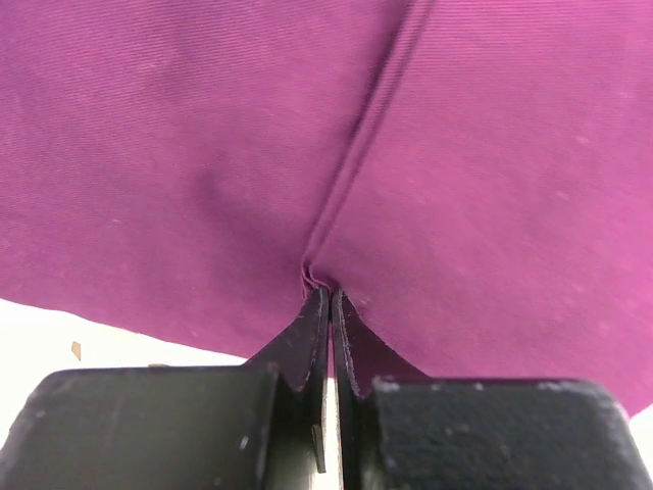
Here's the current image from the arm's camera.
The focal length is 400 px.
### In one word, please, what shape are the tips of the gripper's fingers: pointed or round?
Pointed

### Depth to the spot at (44, 288), please. Tell me briefly.
I'd say 15.5 centimeters.

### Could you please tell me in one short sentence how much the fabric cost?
I'm afraid the photo can't tell me its price.

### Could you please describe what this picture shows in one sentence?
A dark gripper with two pointed fingers is at a fold in a purple cloth lying on a white surface.

